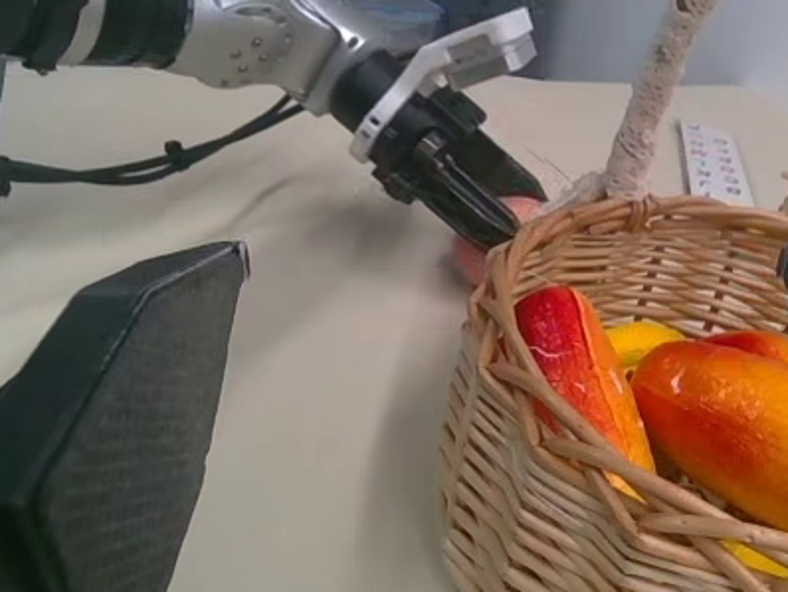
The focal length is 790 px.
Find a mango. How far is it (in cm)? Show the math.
Location: (733, 414)
Edge pixels: (736, 505), (779, 361)
Size in pixels = sqrt((779 - 736)^2 + (505 - 361)^2) = 150 px
Actual size ≈ 4.8 cm
Distance = focal length * actual size / size in pixels = 790 * 4.8 / 150 = 25.3 cm
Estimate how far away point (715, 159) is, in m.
0.69
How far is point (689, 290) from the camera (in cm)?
35.2
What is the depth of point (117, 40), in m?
0.33
